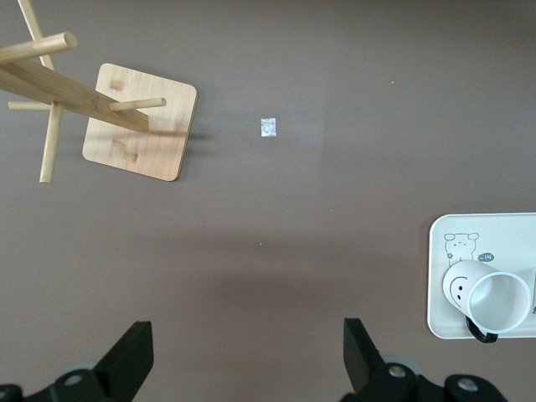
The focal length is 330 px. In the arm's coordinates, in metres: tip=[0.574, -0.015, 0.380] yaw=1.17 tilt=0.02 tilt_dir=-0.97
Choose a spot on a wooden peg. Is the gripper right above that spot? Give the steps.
Wooden peg: pixel (155, 102)
Going straight down, the gripper lands at: (267, 216)
Error right in the image ≈ -0.125 m
Error up in the image ≈ 0.161 m
Image right, in the arm's axes = (cos(yaw), sin(yaw)) = (cos(1.17), sin(1.17)) = (0.390, 0.921)
Image up, in the arm's axes = (-sin(yaw), cos(yaw)) = (-0.921, 0.390)
Move = error right * image right + error up * image up = -0.125 * (0.390, 0.921) + 0.161 * (-0.921, 0.390) = (-0.197, -0.052) m
Target = tip + move = (0.574, -0.015) + (-0.197, -0.052) = (0.377, -0.067) m
Length of the move = sqrt((-0.197)^2 + (-0.052)^2) = 0.204 m
Lined up (within 0.02 m)? 0.204 >= 0.02, so no
